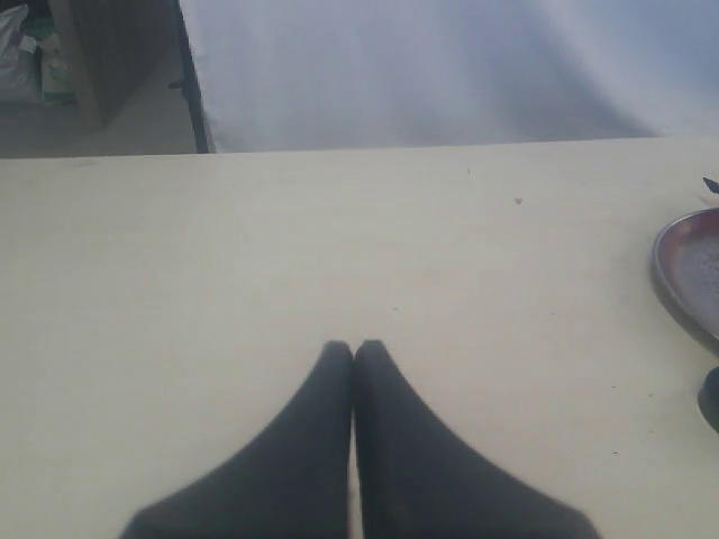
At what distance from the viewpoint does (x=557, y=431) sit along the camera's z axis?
32.7 cm

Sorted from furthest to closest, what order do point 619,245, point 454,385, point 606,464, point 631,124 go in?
point 631,124
point 619,245
point 454,385
point 606,464

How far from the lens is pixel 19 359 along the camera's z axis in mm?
387

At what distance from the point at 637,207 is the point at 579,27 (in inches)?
13.39

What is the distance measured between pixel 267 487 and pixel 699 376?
0.38m

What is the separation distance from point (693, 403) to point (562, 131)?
57.9 centimetres

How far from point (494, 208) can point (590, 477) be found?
0.30 m

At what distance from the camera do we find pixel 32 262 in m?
0.48

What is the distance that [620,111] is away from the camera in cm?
80.7

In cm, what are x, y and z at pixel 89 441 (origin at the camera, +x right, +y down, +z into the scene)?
(-15.8, 11.6, 32.9)

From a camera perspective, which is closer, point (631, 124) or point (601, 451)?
point (601, 451)

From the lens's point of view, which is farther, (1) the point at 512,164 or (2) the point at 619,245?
(1) the point at 512,164

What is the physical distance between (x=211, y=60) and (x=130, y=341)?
49.4 cm

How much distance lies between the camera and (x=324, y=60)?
0.78 m

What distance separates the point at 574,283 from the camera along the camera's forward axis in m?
0.45

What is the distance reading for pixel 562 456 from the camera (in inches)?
12.31

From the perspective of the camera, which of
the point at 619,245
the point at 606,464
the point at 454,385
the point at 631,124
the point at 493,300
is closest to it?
the point at 606,464

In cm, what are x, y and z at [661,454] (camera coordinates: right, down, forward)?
(17.0, 11.7, 31.3)

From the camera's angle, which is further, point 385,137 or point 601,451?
point 385,137

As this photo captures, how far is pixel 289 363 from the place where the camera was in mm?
377

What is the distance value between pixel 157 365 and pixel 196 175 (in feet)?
0.94

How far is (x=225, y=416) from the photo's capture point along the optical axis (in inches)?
13.46

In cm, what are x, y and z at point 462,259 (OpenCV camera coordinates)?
(9.0, 1.3, 47.6)
